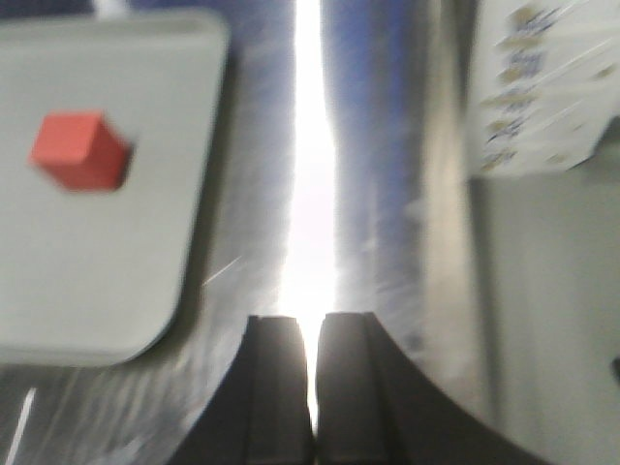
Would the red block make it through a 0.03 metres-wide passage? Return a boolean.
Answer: False
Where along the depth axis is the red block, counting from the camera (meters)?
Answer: Roughly 0.278 metres.
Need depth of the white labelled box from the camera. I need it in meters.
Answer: Roughly 0.877 metres.
